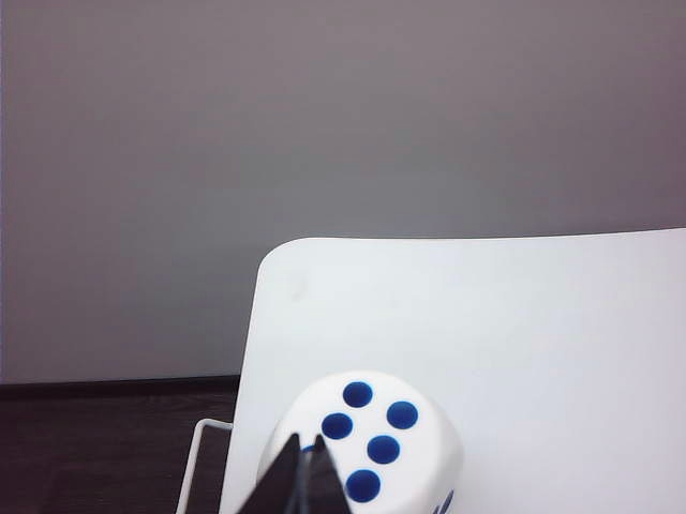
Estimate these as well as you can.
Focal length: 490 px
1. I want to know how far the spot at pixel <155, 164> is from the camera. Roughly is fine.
0.80m.
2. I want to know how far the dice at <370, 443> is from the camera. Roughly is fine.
0.22m.
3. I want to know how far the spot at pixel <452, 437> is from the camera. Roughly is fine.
0.24m.
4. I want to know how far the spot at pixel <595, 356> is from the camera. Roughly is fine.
0.36m.
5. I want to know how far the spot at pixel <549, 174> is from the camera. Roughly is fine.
0.83m.
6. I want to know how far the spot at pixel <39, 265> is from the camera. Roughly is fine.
0.93m.
